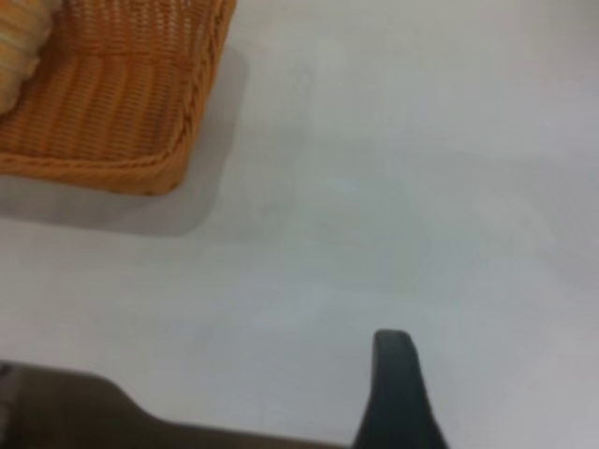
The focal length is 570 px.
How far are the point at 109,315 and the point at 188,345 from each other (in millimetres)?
63

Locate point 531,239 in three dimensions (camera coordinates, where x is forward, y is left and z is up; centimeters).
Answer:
(45.6, -18.7, -0.9)

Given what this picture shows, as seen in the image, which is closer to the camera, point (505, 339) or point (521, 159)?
point (505, 339)

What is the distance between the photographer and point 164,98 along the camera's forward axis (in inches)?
19.04

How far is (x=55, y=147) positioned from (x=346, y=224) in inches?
9.47

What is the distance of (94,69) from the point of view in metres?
0.493

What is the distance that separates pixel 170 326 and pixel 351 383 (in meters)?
0.136

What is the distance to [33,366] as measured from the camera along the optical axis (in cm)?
40.0

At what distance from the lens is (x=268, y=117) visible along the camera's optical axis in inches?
19.44

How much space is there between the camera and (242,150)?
1.573 ft

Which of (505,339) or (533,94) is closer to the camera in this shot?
(505,339)

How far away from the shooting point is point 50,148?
1.501 feet

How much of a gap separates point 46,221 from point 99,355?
0.385 feet

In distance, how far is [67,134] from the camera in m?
0.463

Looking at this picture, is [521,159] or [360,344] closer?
[360,344]

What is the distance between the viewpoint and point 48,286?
0.423 metres

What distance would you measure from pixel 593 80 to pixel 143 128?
15.86 inches

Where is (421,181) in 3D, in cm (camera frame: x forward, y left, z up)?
(47.3, -10.5, 3.9)

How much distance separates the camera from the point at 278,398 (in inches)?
15.65

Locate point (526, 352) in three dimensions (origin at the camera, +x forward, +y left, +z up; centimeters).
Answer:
(41.8, -16.9, -9.0)

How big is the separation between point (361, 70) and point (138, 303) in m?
0.283
